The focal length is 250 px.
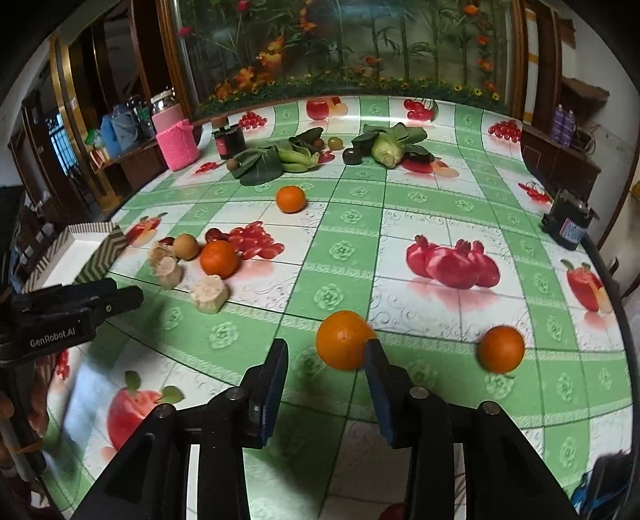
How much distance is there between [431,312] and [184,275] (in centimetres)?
21.6

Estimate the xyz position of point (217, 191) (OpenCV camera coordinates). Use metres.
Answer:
(-0.151, -0.134, 0.315)

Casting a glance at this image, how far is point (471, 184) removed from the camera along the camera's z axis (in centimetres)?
27.3

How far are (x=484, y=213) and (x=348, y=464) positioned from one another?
277 mm

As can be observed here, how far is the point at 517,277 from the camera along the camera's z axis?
170mm

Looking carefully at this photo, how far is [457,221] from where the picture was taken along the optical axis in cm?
22.3

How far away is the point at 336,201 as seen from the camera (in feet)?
0.845

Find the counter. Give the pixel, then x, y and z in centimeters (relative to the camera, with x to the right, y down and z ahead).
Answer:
[440,224], at (11.8, -6.0, 22.1)

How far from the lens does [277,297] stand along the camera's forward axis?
183 millimetres

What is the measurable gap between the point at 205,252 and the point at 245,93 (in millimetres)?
1279

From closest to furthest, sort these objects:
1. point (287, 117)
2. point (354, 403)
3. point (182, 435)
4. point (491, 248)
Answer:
point (182, 435) → point (354, 403) → point (491, 248) → point (287, 117)

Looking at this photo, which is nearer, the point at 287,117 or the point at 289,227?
the point at 289,227

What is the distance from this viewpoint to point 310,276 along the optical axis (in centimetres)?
19.3

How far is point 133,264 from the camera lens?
23.7cm

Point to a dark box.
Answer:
[568, 224]

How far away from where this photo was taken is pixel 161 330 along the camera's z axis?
17.2 cm

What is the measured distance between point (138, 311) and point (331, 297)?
18.4 centimetres

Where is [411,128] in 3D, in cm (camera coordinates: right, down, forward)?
(13.8, -24.1, 30.7)

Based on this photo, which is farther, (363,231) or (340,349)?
(363,231)
